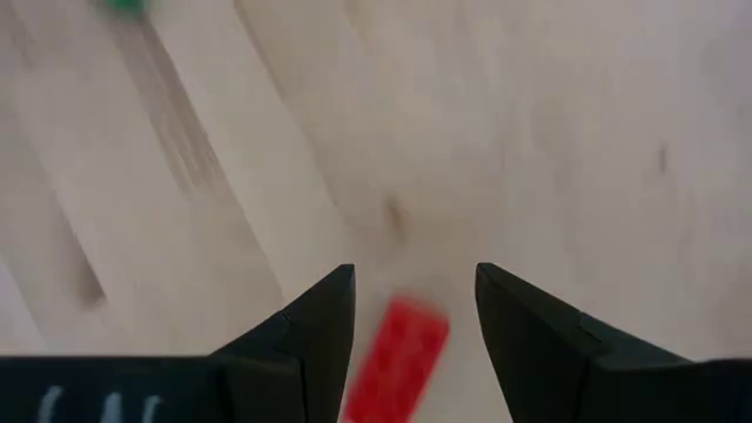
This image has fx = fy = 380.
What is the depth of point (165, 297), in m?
0.201
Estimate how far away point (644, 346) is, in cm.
6.2
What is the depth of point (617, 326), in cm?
18.1
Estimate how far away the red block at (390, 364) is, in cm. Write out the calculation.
Physical span ≈ 3.2 cm
Edges: (368, 354), (428, 381)
Span in the image = √((428 - 368)² + (381 - 354)²) = 66 px
Depth = focal length × physical span / span in the image = 380 × 3.2 / 66 = 18.4 cm
